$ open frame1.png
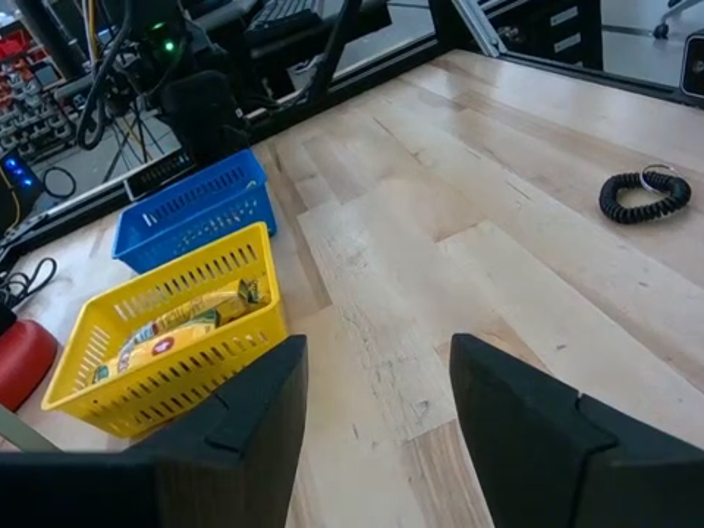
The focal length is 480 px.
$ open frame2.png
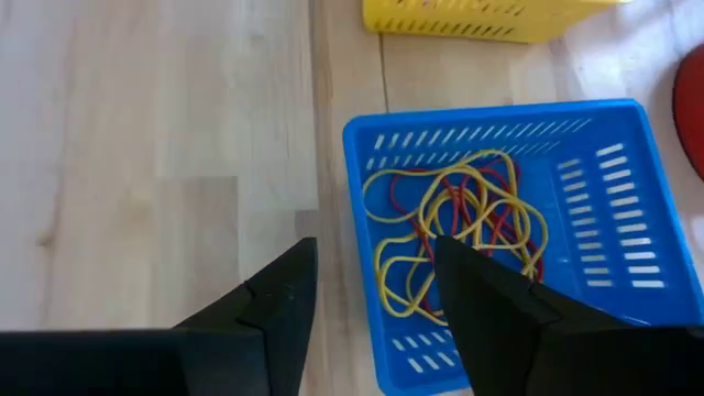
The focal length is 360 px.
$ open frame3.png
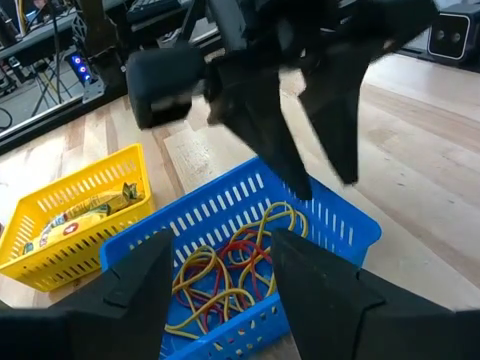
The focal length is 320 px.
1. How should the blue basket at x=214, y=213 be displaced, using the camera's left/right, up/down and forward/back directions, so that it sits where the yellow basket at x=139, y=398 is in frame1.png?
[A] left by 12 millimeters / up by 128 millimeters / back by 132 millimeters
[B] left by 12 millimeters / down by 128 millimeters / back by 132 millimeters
[B] left by 12 millimeters / down by 128 millimeters / back by 132 millimeters
